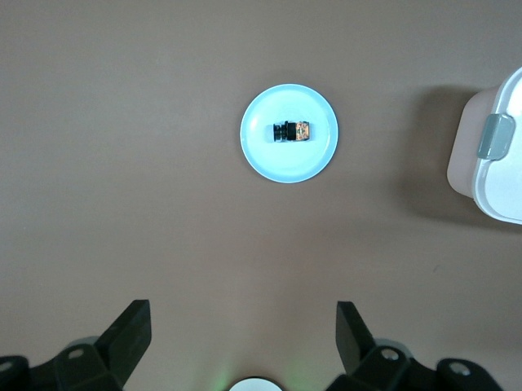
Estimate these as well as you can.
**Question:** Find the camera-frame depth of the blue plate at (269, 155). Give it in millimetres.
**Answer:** 622 millimetres or so.

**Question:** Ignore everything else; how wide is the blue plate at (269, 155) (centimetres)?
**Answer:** Probably around 18.7 centimetres.

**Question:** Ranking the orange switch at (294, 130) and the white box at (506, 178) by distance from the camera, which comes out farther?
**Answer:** That's the orange switch.

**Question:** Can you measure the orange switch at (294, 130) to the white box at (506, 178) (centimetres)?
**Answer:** approx 34.1 centimetres

